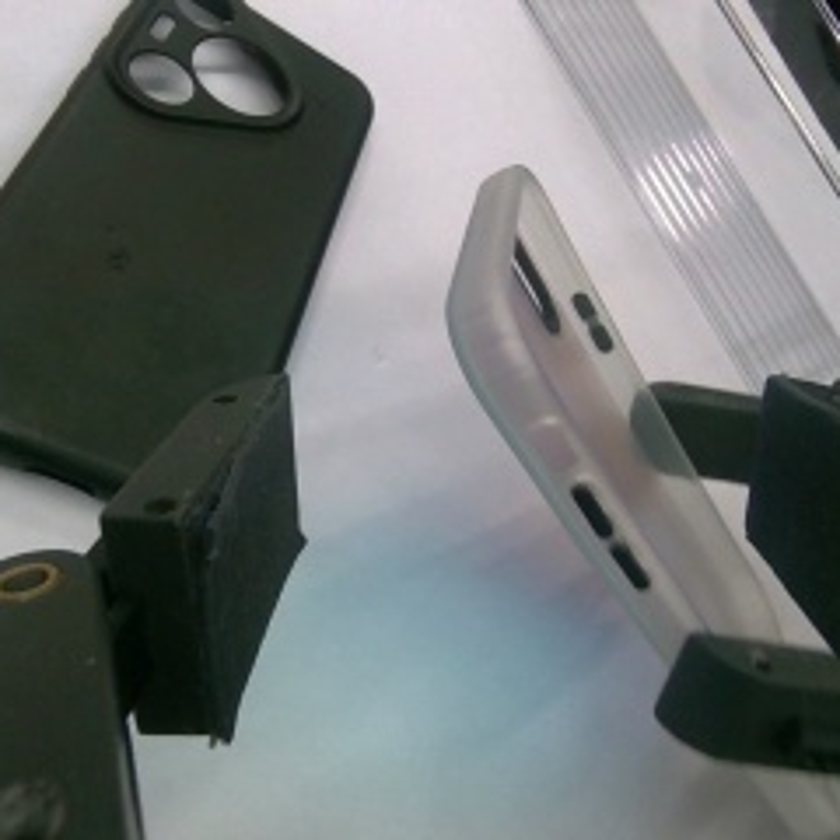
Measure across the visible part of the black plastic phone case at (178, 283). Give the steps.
Physical size ≈ 7.6 cm
Opposite edges: (17, 171), (284, 357)
Size in pixels = sqrt((284 - 17)^2 + (357 - 171)^2) = 325 px
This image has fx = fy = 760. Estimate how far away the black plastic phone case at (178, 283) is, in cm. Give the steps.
Depth = focal length * physical size / size in pixels = 760 * 7.6 / 325 = 17.8 cm
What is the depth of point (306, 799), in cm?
17.3
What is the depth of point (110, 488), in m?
0.17
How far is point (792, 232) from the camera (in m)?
0.40
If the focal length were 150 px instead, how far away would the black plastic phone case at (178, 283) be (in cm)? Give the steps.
Depth = focal length * physical size / size in pixels = 150 * 7.6 / 325 = 3.5 cm
